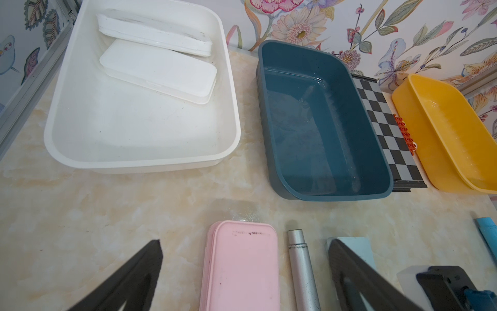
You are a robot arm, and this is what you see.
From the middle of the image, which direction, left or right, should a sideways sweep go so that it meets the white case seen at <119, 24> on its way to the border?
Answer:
Left.
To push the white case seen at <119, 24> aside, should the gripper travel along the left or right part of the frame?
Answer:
Left.
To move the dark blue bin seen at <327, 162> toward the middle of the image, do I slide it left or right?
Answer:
Left.
